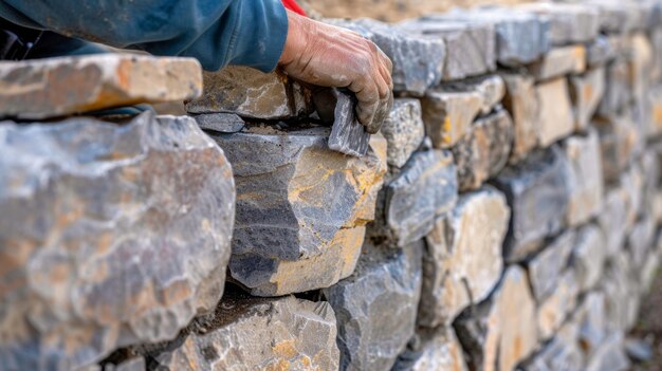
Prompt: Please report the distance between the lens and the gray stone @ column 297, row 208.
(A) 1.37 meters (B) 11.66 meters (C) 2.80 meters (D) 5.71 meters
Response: A

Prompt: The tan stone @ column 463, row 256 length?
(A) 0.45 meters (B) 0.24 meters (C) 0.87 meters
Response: B

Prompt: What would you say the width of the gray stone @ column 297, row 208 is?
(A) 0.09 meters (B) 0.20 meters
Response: B

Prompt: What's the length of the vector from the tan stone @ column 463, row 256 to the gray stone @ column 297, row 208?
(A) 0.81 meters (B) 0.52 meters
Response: B

